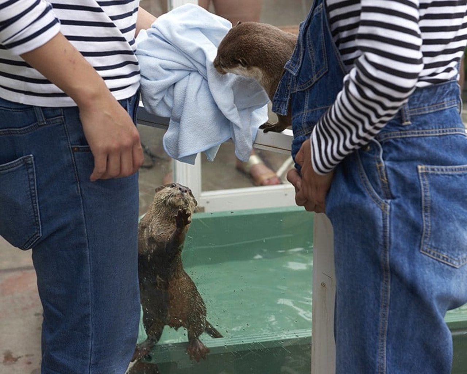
Edge to edge, the brown otter on ledge seen at <258, 58> spans 0.15 meters.
